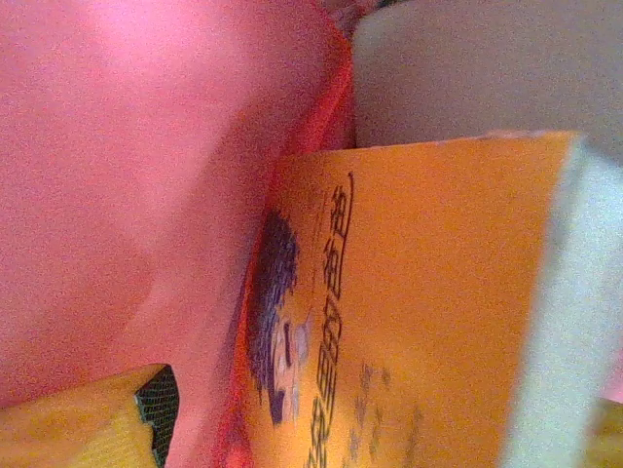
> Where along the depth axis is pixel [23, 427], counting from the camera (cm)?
about 6.5 cm
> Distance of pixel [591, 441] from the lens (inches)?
about 2.3 in
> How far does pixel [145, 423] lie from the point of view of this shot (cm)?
about 7.8 cm
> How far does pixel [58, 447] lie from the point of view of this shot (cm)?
about 5.8 cm
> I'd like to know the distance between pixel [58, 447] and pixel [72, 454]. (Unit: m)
about 0.003 m
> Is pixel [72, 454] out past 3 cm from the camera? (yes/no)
yes
